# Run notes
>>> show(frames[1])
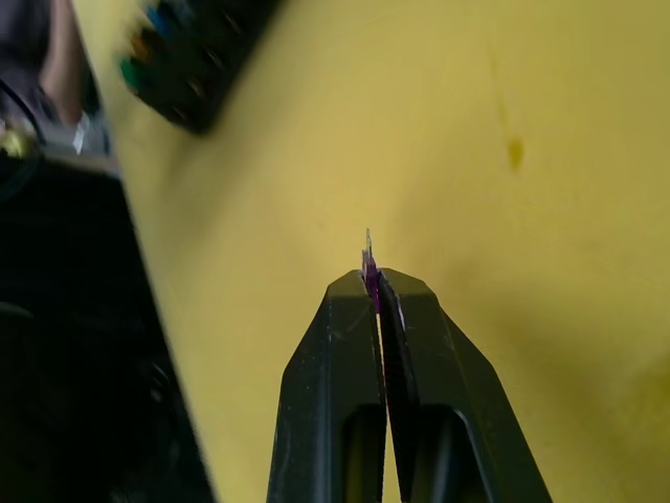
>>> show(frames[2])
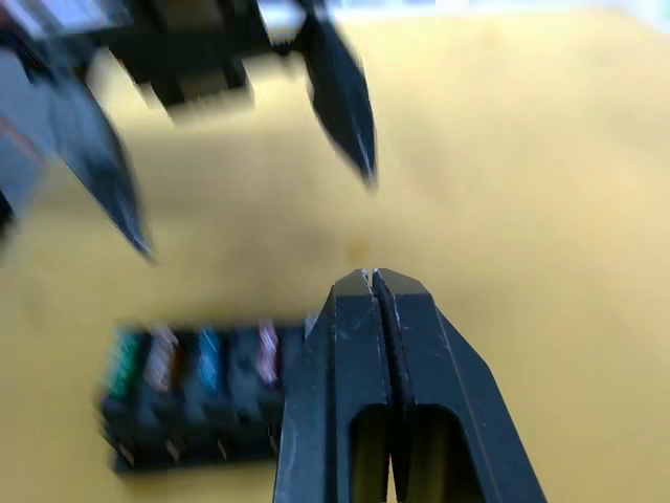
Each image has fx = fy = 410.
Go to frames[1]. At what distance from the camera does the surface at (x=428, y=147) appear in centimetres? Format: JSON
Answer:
{"answer_cm": 11.6}
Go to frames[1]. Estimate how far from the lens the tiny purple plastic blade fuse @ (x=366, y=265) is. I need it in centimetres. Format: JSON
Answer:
{"answer_cm": 10.5}
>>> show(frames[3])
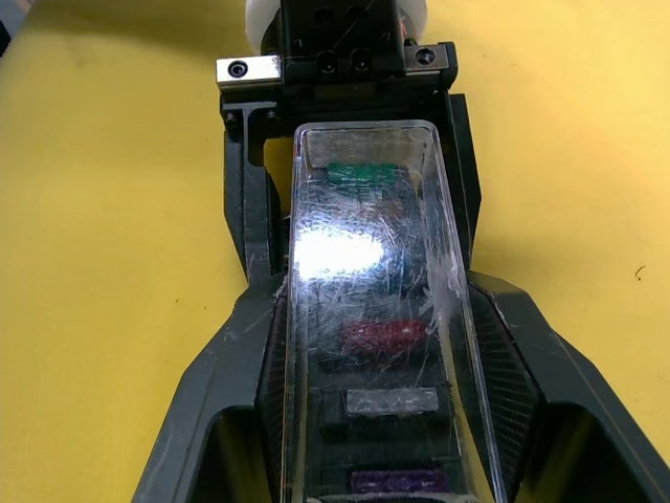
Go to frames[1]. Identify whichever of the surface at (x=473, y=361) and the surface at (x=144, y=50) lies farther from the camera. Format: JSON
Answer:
{"answer": "surface at (x=144, y=50)"}
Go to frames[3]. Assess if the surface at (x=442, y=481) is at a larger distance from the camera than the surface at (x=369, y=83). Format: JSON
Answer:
{"answer": false}
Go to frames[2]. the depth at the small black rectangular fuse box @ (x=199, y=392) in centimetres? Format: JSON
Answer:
{"answer_cm": 12.7}
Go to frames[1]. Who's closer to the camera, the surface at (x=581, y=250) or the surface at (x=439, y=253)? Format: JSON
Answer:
{"answer": "surface at (x=581, y=250)"}
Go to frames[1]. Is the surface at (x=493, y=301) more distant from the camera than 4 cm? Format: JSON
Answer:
{"answer": true}
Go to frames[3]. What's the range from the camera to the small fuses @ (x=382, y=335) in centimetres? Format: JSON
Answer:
{"answer_cm": 8.2}
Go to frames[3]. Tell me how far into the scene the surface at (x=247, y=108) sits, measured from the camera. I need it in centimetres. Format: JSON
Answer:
{"answer_cm": 12.6}
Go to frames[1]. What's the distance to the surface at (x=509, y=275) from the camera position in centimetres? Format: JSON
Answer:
{"answer_cm": 9.5}
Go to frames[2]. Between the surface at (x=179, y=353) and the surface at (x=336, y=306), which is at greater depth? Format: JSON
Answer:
{"answer": "surface at (x=179, y=353)"}
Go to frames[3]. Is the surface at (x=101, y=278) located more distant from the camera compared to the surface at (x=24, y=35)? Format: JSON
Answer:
{"answer": false}
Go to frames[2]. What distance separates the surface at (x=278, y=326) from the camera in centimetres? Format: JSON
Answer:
{"answer_cm": 14.7}
